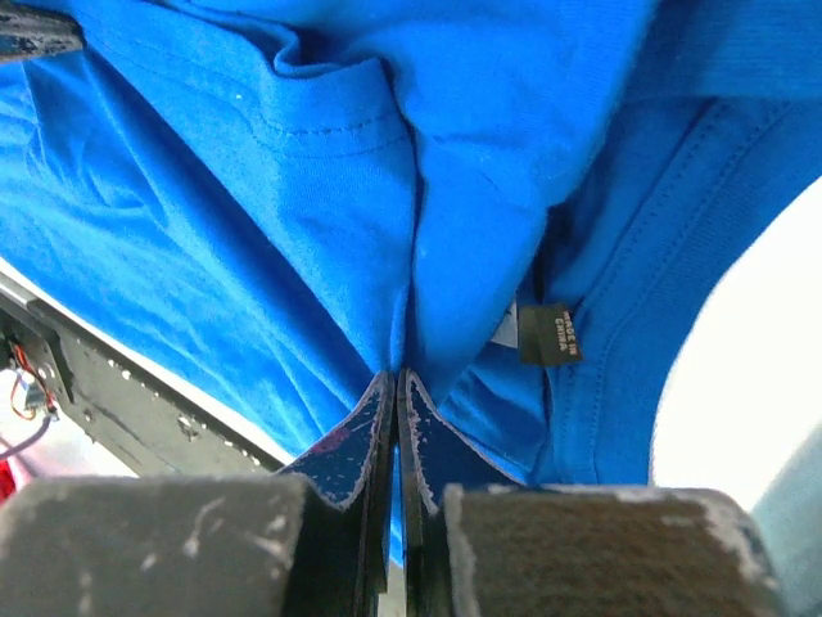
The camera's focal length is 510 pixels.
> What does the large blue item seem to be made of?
Soft knit fabric
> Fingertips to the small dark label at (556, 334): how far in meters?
Distance from the fingertips to the small dark label at (556, 334): 0.050m.
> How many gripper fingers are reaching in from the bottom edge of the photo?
Two
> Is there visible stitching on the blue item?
Yes, there is
